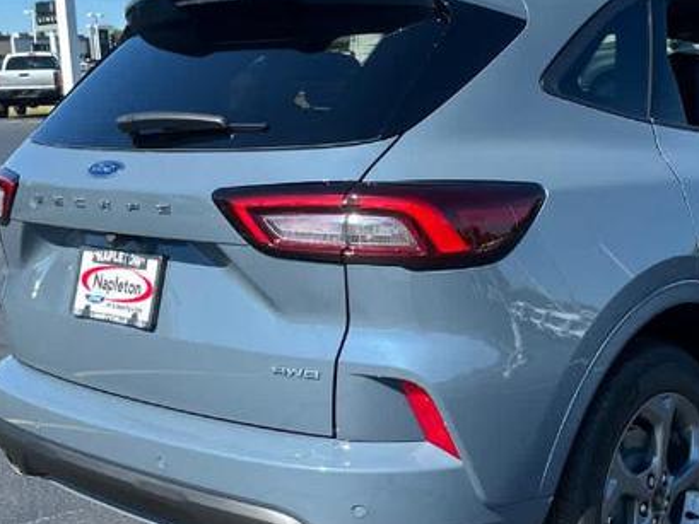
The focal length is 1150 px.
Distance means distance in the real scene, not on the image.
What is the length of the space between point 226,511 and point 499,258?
83 cm

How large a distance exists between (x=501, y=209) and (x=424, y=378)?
0.40m

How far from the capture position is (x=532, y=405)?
2528mm

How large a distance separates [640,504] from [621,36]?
1238 mm

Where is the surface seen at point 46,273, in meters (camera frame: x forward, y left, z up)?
(3.16, 0.80, -0.03)

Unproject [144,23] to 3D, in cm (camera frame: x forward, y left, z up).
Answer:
(332, 57, 68)

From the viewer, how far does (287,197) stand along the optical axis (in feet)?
8.14

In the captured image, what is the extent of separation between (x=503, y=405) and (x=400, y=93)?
0.73 metres

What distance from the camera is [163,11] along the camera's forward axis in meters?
3.25

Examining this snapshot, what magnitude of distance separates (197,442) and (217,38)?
1096 millimetres

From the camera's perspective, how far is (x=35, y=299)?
3206mm

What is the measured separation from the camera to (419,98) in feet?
8.45

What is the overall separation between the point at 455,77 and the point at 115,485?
129 cm

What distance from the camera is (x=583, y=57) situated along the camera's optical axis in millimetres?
2868

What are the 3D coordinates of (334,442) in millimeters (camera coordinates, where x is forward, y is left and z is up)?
(2481, 31, -387)

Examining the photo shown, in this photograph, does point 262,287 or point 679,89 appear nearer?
point 262,287

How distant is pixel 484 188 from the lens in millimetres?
2468

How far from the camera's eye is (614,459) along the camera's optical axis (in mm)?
2829

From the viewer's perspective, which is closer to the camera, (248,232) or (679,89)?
(248,232)

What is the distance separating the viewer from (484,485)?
8.17ft

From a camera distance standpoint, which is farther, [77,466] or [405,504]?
[77,466]
